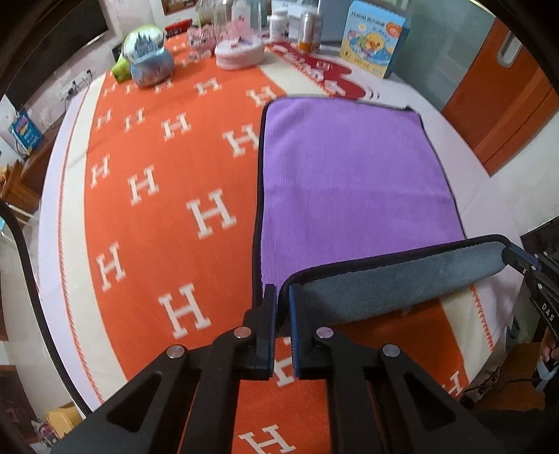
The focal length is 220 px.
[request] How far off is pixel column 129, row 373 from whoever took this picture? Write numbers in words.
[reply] seven inches
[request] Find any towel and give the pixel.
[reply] column 349, row 182
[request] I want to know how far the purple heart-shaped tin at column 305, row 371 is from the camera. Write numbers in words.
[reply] not in this picture
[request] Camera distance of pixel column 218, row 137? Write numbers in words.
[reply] eleven inches
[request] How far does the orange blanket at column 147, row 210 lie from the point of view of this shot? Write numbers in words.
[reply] nine inches
